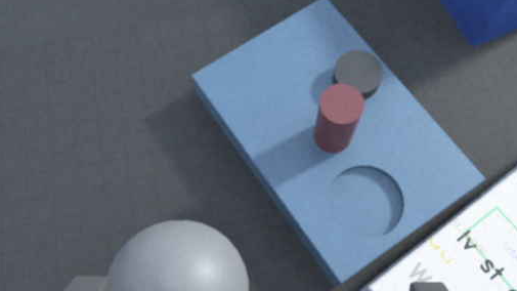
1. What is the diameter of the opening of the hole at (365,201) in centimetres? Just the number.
3.4
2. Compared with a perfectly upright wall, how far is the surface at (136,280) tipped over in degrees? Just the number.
68
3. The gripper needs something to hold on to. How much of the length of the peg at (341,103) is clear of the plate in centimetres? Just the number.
3.2
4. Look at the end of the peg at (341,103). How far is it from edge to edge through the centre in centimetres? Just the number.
1.8
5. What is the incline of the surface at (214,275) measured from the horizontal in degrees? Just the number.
37
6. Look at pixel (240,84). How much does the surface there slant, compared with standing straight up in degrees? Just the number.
90
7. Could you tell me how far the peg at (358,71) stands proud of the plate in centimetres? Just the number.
0.8
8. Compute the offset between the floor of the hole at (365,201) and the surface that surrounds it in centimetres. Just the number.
0.4
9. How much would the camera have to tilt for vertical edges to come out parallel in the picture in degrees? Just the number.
67
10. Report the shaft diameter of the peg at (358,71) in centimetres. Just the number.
2.3
